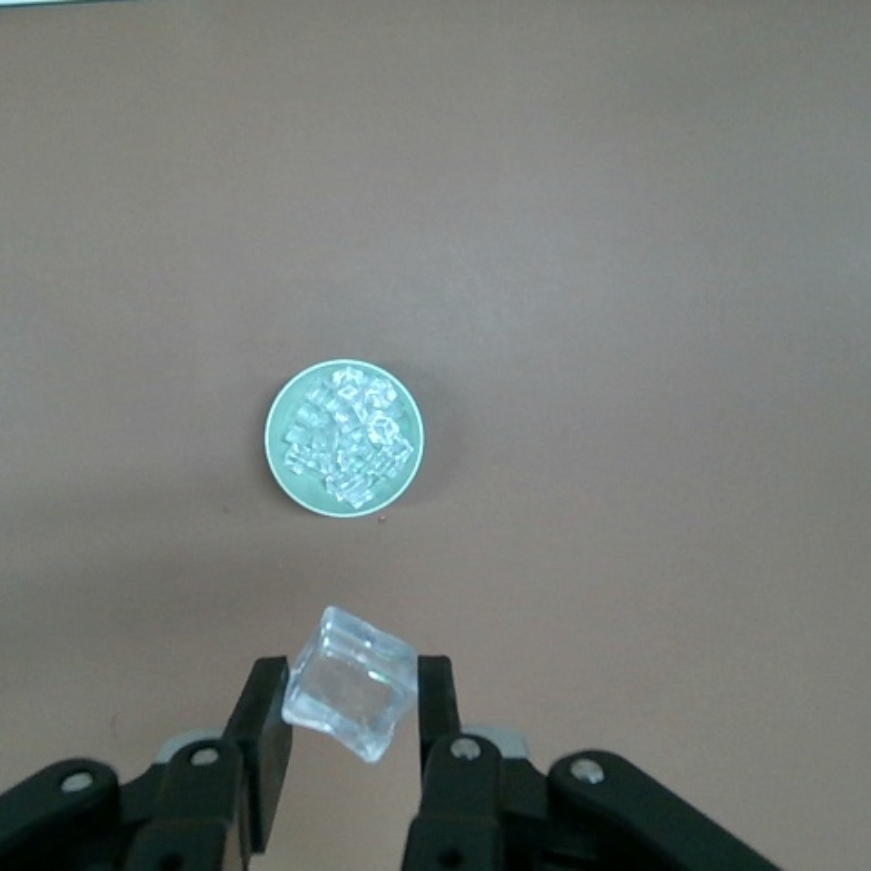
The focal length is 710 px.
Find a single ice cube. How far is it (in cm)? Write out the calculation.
Position in the image: (352, 681)
Opposite edges: (298, 657), (407, 712)
Apparent size = sqrt((407 - 298)^2 + (712 - 657)^2) = 122 px
Actual size: about 3.0 cm
Distance = focal length * actual size / apparent size = 710 * 3.0 / 122 = 17.5 cm
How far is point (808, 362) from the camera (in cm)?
67.4
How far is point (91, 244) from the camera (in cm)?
61.8
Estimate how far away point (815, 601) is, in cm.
69.6
